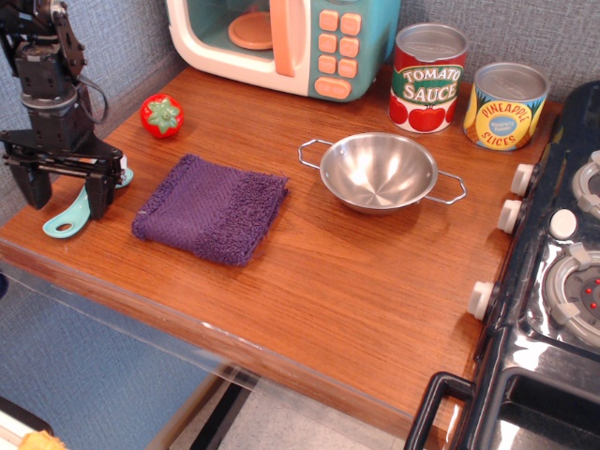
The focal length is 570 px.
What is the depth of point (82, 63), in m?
0.44
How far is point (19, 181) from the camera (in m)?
0.47
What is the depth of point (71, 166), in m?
0.47
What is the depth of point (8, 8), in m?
0.33
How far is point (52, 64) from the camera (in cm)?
40.1
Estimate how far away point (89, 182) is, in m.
0.46
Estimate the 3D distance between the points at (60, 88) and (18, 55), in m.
0.03
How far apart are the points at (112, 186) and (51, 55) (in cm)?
12.4
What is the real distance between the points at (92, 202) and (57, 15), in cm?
15.5
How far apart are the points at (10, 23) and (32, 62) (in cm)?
4.0
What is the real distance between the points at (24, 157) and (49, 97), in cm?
7.4
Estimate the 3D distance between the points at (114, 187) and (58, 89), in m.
0.10
